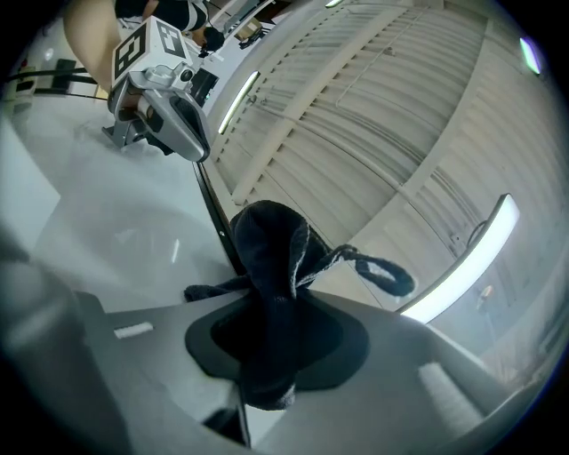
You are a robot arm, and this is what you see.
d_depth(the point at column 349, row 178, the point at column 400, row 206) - 37.2cm.
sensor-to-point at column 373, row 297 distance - 90.2cm.
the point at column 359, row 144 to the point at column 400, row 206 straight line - 66.7cm.
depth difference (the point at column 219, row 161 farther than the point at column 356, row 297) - 145.4cm.
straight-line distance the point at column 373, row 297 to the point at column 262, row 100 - 291.9cm.
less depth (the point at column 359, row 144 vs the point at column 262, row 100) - The point at column 359, row 144.
